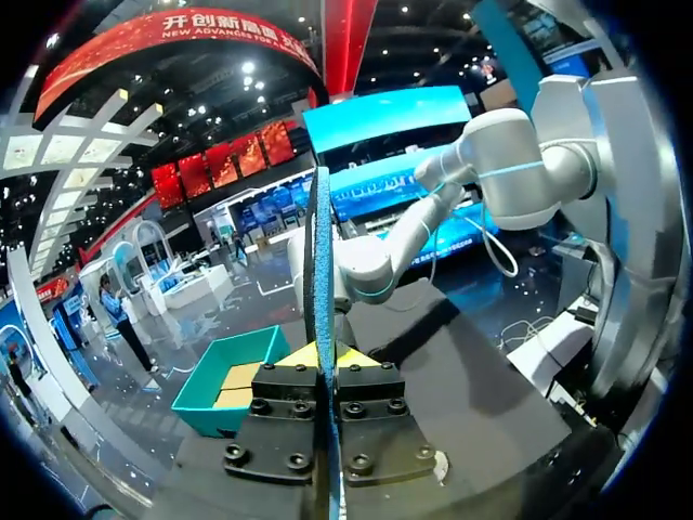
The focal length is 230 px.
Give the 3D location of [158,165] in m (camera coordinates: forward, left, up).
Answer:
(4.705, 5.226, 2.729)

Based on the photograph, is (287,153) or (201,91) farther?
(287,153)

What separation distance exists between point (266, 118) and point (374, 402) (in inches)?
258.56

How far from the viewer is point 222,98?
3.789 meters

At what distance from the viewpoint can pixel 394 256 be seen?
0.429 m

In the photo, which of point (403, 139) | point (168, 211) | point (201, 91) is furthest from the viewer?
point (168, 211)

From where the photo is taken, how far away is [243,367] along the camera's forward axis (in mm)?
772

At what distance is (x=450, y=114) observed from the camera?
1.959 m

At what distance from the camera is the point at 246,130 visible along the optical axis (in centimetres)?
509.6

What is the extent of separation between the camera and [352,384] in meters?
0.074

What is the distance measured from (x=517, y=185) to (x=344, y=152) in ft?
7.584

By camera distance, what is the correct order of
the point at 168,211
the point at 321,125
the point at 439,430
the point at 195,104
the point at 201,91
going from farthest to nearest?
1. the point at 168,211
2. the point at 195,104
3. the point at 201,91
4. the point at 321,125
5. the point at 439,430

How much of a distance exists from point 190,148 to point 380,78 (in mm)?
5435

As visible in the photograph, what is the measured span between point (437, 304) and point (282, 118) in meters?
6.138

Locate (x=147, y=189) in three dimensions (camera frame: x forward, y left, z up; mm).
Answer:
(4726, 5571, 2048)

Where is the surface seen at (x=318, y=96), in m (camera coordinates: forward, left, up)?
(4.444, 0.469, 3.846)

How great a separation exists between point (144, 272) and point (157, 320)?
117.0 cm

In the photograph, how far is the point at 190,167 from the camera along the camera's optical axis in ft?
16.398

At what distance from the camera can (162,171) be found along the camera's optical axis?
15.416 feet

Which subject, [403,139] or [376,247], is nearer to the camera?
[376,247]

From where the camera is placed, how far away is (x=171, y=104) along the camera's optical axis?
3.117m

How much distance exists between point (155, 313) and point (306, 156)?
5.488 meters

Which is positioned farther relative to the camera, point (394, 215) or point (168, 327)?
point (168, 327)
